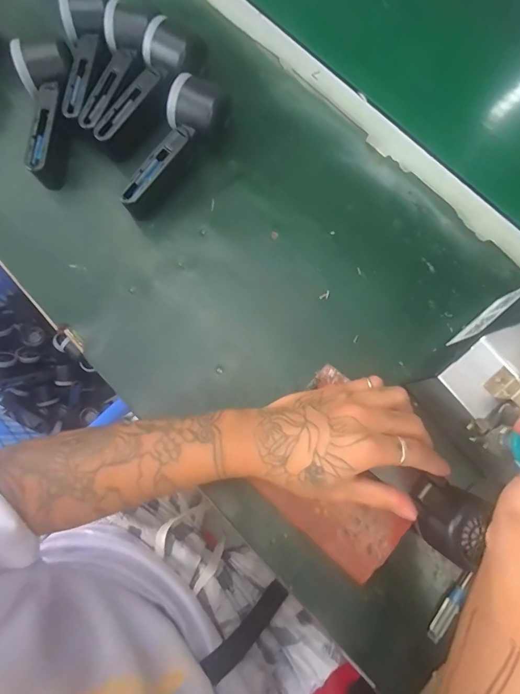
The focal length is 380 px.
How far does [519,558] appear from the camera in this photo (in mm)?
216

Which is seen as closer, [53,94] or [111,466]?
[111,466]

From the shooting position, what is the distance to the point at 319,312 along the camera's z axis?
412 millimetres

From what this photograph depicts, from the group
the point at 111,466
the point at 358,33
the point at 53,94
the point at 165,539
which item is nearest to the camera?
the point at 111,466

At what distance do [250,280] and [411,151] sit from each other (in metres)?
0.249

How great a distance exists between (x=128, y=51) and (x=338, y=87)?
9.76 inches

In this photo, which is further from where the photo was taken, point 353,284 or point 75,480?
point 353,284

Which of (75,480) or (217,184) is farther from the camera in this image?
(217,184)

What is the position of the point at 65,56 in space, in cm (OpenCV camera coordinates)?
(-21.5, -32.1, 41.9)

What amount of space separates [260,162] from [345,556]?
0.411m

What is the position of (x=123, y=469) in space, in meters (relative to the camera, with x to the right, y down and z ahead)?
(-0.108, 0.096, 0.298)

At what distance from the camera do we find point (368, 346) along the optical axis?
1.320 ft

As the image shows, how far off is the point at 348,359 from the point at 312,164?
0.758ft

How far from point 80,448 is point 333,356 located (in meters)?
0.251

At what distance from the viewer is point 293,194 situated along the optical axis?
17.18 inches

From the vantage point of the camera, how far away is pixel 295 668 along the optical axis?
1.560 ft

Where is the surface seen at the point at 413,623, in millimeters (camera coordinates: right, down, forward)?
(141, 254, 349)

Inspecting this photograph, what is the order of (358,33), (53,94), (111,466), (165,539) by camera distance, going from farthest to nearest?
(358,33) → (165,539) → (53,94) → (111,466)

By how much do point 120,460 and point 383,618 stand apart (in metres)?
0.283

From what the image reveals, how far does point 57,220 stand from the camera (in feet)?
1.497

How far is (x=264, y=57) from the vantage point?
44.7cm

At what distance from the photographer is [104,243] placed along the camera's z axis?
470mm

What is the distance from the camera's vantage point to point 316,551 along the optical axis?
36.2 cm
